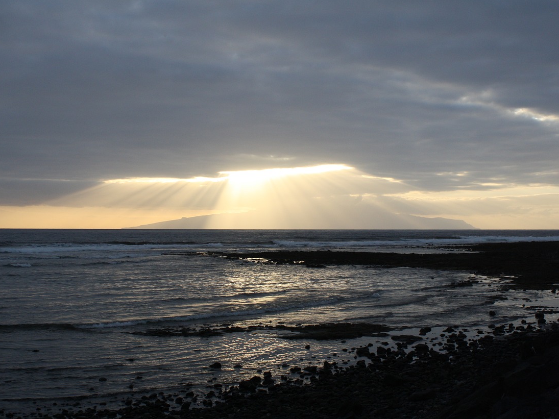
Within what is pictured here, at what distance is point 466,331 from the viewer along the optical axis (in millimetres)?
14330

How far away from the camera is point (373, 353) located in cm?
1185

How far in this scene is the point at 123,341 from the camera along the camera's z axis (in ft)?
44.1

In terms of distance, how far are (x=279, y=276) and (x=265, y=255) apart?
23.4 m

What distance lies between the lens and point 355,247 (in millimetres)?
78124

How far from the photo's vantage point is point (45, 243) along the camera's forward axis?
78417 mm

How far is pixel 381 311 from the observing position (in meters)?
18.3

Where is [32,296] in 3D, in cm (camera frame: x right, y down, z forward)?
(-1199, 425, 2124)

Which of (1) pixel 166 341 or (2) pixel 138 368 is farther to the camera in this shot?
(1) pixel 166 341

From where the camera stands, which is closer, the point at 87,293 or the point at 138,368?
the point at 138,368

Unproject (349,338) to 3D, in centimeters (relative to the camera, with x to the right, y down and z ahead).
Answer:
(214, 397, 1376)

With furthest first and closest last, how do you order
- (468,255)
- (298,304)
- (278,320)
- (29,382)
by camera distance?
(468,255)
(298,304)
(278,320)
(29,382)

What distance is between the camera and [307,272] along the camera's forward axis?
34913 mm

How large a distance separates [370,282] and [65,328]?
18.4 m

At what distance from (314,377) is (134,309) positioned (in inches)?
423

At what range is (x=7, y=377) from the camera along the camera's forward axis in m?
10.2

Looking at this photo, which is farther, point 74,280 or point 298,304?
point 74,280

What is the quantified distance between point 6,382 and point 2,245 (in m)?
73.4

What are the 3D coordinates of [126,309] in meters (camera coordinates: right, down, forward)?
(-6.33, 4.15, 18.24)

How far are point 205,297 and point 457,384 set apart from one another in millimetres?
14650

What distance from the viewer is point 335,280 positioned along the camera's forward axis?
29476 mm

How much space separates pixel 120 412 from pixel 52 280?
886 inches

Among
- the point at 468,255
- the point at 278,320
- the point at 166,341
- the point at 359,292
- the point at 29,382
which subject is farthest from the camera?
the point at 468,255
